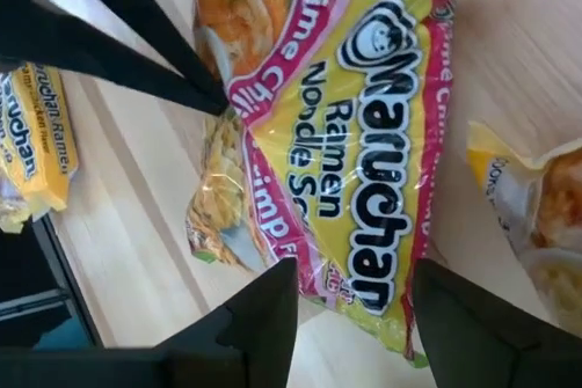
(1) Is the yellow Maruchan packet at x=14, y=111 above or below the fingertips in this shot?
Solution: above
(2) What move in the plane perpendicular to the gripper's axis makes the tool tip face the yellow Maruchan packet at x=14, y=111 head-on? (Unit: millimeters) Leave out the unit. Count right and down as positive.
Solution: (-228, -30)
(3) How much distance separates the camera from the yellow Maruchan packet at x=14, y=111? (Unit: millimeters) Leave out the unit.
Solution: 259
